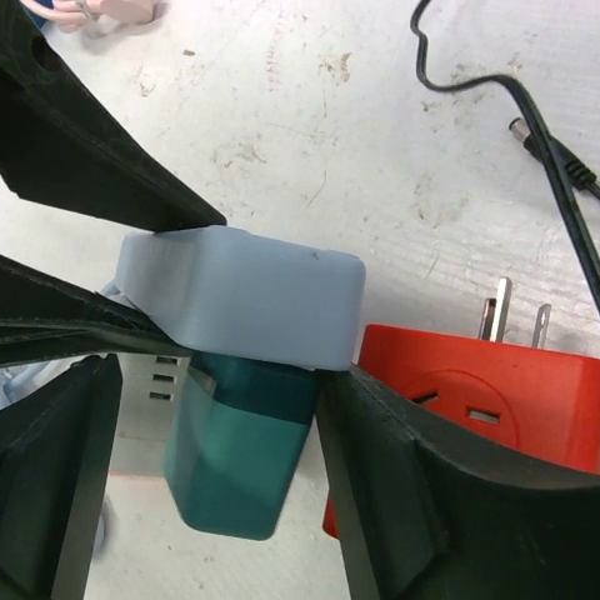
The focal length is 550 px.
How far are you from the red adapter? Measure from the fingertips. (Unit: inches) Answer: roughly 3.1 in
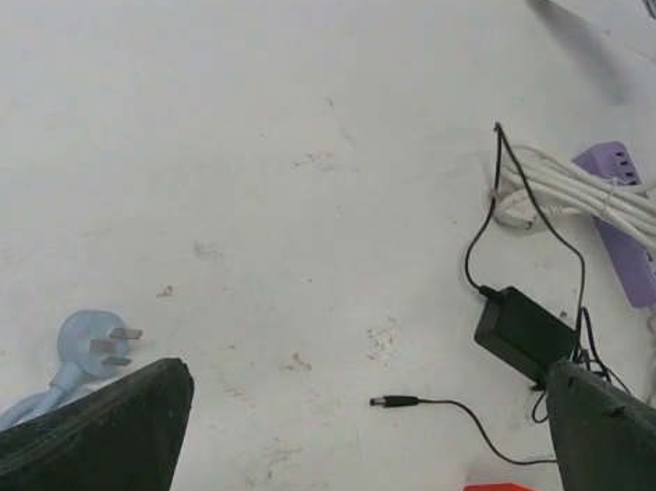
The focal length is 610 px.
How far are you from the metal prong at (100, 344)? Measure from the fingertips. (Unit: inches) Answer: roughly 9.3 in
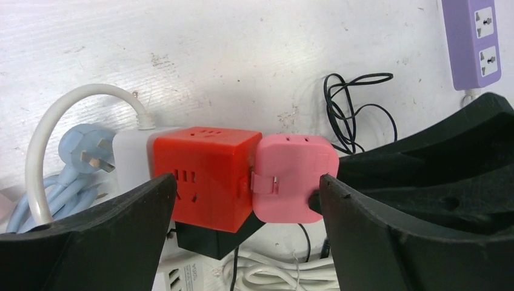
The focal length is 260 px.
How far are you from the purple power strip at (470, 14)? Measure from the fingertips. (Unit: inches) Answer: roughly 14.7 in
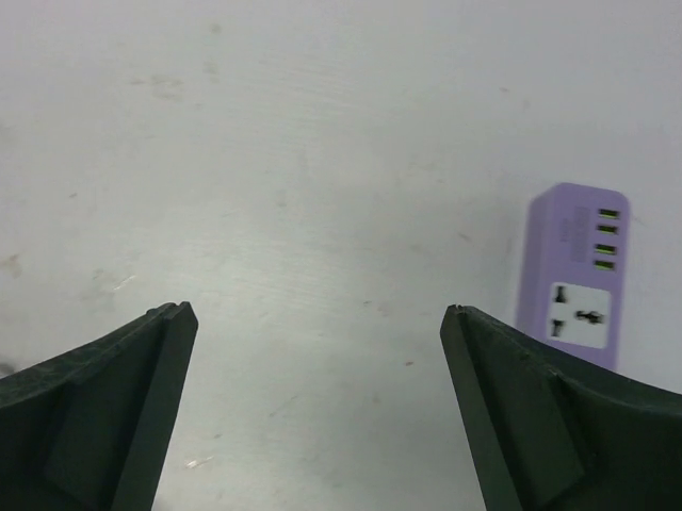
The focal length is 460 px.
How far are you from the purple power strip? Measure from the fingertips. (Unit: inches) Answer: roughly 7.7 in
